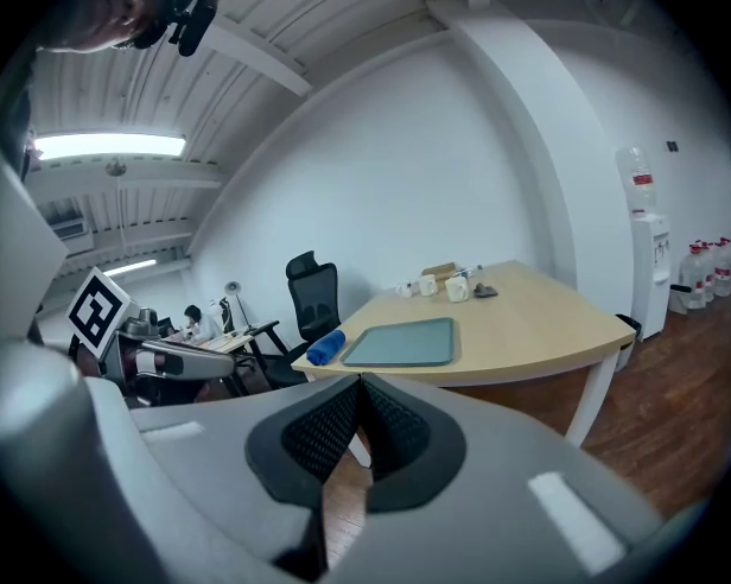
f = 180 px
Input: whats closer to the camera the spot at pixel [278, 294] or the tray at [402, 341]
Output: tray at [402, 341]
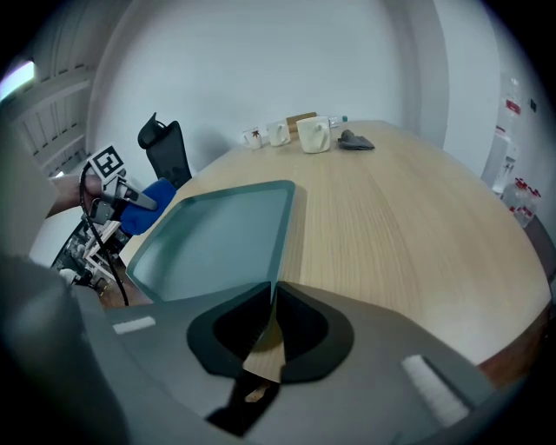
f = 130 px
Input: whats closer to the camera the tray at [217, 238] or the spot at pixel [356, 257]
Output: spot at pixel [356, 257]
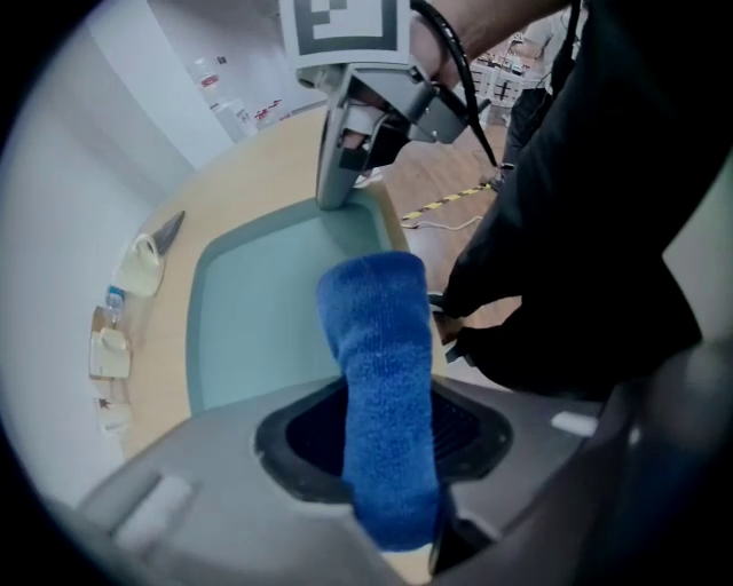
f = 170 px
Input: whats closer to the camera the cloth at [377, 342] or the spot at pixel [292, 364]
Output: cloth at [377, 342]
